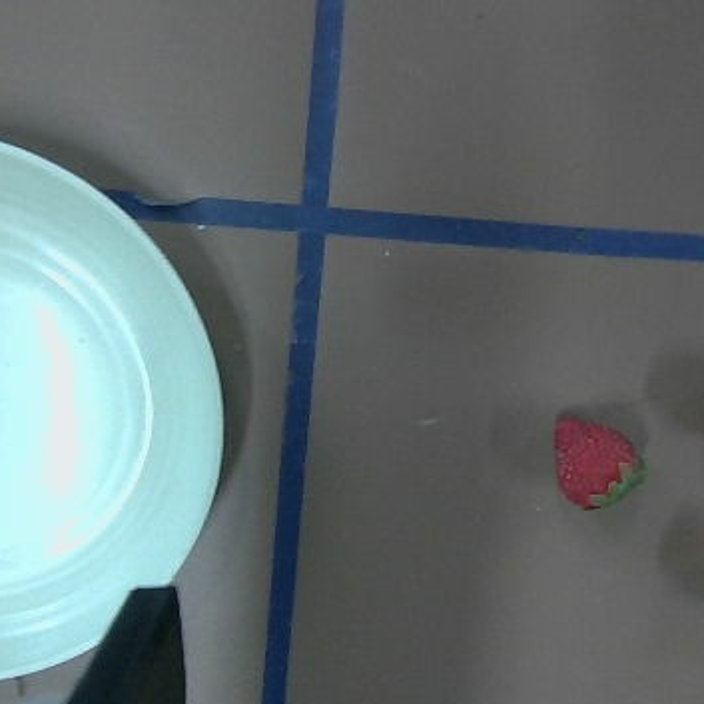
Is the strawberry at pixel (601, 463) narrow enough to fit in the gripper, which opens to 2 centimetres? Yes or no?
No.
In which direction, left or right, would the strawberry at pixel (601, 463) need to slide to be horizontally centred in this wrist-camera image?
left
